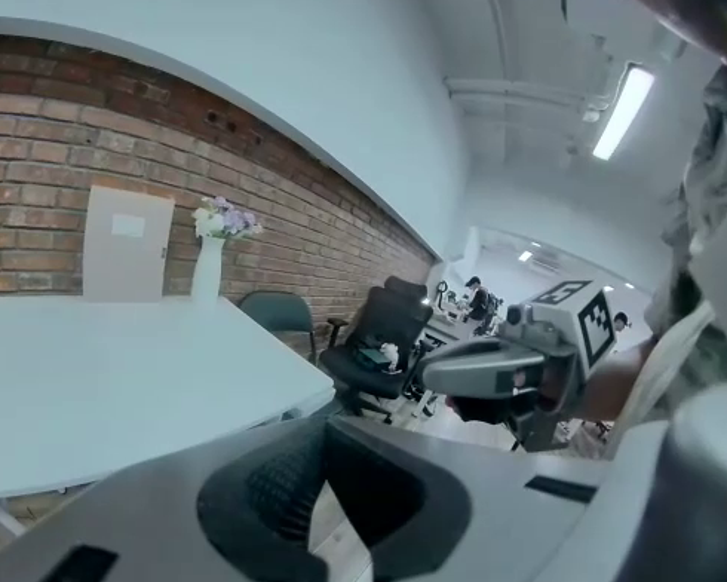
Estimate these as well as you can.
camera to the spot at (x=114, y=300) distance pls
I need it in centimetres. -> Roughly 41.3 centimetres
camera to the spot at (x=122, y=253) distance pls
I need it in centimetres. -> Roughly 40.6 centimetres
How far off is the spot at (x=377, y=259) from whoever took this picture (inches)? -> Roughly 72.5 inches
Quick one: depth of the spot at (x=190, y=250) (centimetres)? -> Roughly 63.8 centimetres
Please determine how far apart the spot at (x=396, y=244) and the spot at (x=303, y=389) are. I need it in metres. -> Roughly 1.796 metres
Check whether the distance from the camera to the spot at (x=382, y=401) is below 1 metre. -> No
